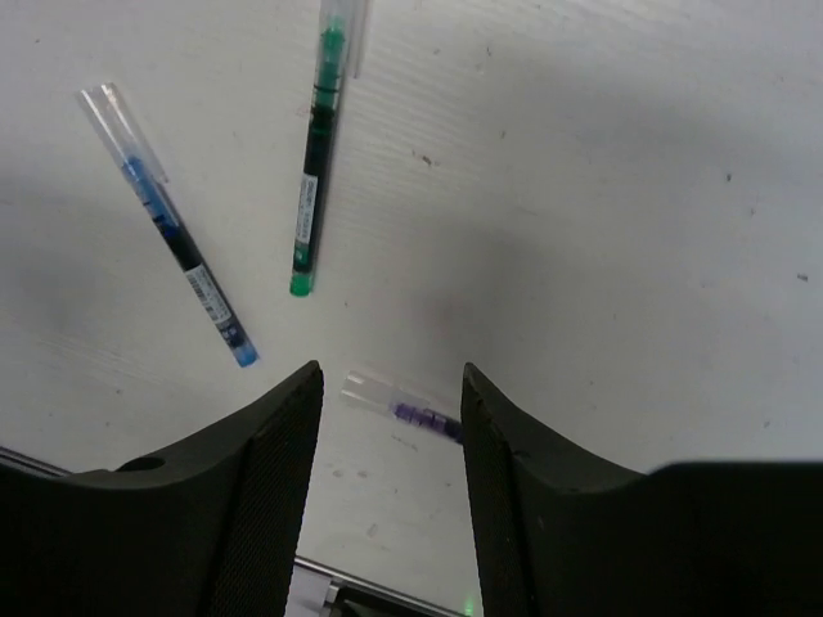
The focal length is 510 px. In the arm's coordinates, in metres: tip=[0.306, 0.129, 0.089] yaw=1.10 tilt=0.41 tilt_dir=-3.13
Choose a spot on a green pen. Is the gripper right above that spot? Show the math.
Green pen: pixel (310, 211)
Spot straight below the gripper: (435, 261)
Offset right in the image: about -0.052 m
Offset up in the image: about 0.021 m
Image right, in the arm's axes = (cos(yaw), sin(yaw)) = (cos(1.10), sin(1.10)) = (0.454, 0.891)
Image up, in the arm's axes = (-sin(yaw), cos(yaw)) = (-0.891, 0.454)
Move = offset right * image right + offset up * image up = -0.052 * (0.454, 0.891) + 0.021 * (-0.891, 0.454) = (-0.042, -0.037) m
Target = tip + move = (0.306, 0.129) + (-0.042, -0.037) = (0.264, 0.092) m
Distance to move = sqrt((-0.042)^2 + (-0.037)^2) = 0.056 m
Lined up (within 0.02 m)? 0.056 >= 0.02, so no
